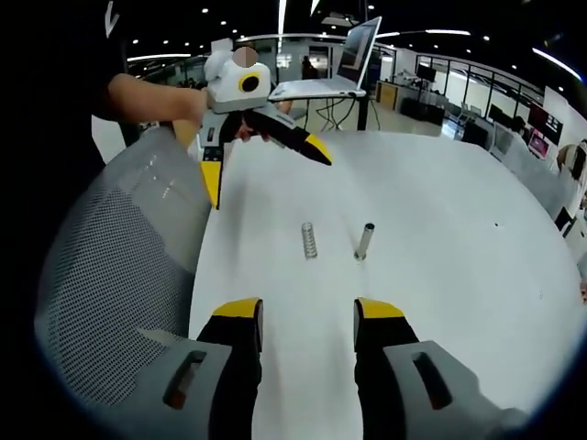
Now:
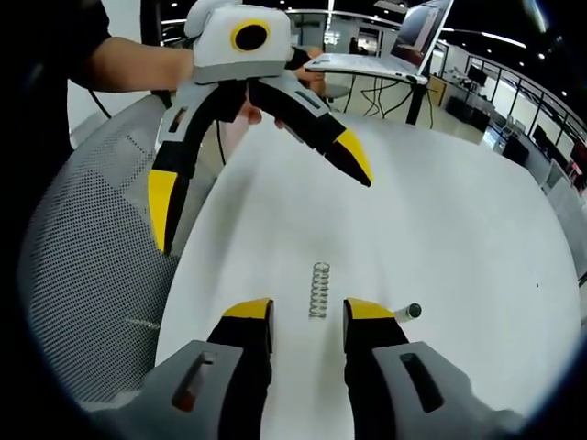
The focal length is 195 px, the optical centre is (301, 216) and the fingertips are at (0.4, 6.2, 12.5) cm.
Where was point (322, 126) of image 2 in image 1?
[296, 133]
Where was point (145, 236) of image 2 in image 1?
[159, 249]
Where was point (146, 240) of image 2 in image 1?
[160, 252]
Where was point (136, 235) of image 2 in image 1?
[152, 248]
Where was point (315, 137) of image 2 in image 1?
[292, 141]
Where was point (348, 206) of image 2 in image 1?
[324, 197]
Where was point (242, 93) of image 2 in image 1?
[240, 120]
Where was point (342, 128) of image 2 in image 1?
[308, 133]
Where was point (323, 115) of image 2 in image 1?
[295, 127]
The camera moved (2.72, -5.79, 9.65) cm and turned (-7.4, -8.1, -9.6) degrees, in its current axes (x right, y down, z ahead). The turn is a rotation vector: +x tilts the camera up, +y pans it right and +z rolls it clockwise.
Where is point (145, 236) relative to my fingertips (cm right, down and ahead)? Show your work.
Same point in image 1: (159, 249)
Lens distortion: too large to triangulate
Depth by eye ~ 17.4 cm
Right of the camera ~ -18.5 cm
Down from the camera ~ 2.4 cm
Offset = (right, down, depth) - fingertips = (-18.5, 2.4, 17.4) - (0.4, 6.2, 12.5) = (-18.9, -3.8, 4.9) cm
Between the fingers? no
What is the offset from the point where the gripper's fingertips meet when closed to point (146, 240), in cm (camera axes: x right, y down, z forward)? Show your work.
Same point in image 1: (160, 252)
Lens distortion: too large to triangulate
Depth by eye ~ 17.4 cm
Right of the camera ~ -18.3 cm
Down from the camera ~ 2.9 cm
Offset = (right, down, depth) - fingertips = (-18.3, 2.9, 17.4) - (0.4, 6.2, 12.5) = (-18.7, -3.3, 4.9) cm
Between the fingers? no
